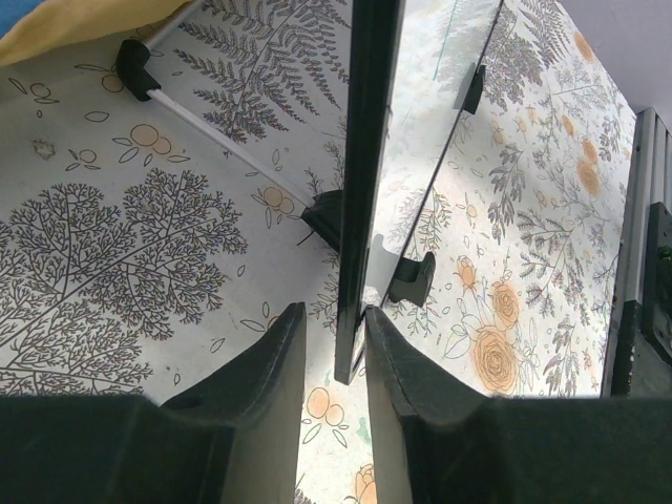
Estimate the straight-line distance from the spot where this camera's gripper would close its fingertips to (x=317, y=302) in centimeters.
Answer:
6.0

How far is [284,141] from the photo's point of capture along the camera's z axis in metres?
0.228

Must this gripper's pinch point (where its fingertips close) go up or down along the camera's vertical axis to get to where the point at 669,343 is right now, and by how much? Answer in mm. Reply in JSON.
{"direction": "down", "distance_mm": 62}

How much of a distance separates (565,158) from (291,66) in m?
0.296

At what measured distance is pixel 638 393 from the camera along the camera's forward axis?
34.9 cm

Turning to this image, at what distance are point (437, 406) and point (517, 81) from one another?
16.31 inches

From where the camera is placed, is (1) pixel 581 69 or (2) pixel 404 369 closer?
(2) pixel 404 369

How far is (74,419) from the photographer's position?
0.106 ft

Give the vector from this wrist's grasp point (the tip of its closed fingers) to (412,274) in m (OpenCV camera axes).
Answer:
(0.036, -0.010, 0.066)

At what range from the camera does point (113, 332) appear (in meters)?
0.157

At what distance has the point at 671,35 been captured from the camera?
22.46 inches

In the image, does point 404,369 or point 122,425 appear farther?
point 404,369

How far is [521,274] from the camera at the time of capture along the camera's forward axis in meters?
0.314

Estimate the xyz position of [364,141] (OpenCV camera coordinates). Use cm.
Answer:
(0.5, -1.8, 7.5)

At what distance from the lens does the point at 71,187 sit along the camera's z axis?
16.4 centimetres

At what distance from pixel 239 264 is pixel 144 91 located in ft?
0.267

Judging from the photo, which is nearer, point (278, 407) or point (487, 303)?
point (278, 407)

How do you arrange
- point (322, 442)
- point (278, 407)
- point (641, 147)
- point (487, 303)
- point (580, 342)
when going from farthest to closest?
point (641, 147) > point (580, 342) > point (487, 303) > point (322, 442) > point (278, 407)

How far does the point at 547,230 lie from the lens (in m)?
0.355

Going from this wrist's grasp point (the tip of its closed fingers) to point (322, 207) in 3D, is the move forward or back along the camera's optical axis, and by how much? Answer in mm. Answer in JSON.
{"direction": "forward", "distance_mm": 70}

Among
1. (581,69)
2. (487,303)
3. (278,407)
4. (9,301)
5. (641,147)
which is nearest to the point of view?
(278,407)

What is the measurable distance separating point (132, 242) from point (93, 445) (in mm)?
152

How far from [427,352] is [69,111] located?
19.6 centimetres

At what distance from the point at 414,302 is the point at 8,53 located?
185 millimetres

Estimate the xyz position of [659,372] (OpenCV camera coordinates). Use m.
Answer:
(0.281, 0.104, 0.381)

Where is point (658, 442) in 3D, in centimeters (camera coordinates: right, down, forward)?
(2.3, 1.3, 3.1)

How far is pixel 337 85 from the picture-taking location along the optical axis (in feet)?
0.867
